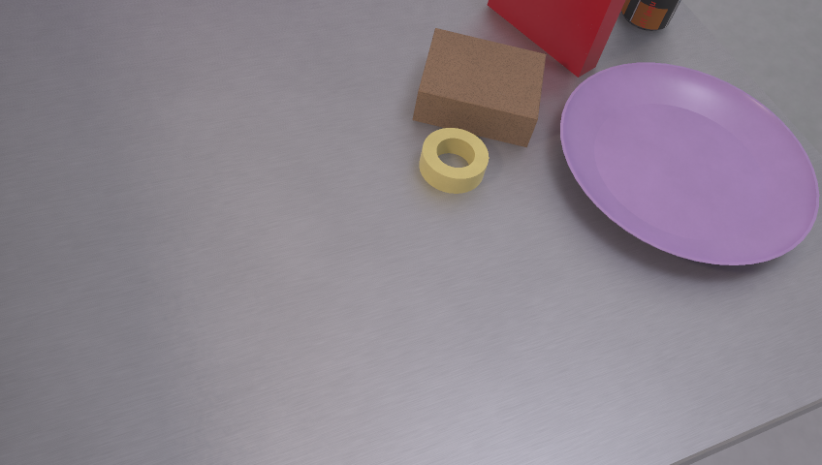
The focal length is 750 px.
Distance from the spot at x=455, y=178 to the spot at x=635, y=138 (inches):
7.4
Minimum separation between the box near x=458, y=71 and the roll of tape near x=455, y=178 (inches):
0.6
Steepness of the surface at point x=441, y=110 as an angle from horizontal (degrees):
90
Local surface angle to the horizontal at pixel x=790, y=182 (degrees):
25
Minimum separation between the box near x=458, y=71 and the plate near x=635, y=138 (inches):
0.9
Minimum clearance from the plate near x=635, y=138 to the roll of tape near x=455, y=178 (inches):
2.5
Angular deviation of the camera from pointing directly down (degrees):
36
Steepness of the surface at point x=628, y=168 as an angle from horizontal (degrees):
0
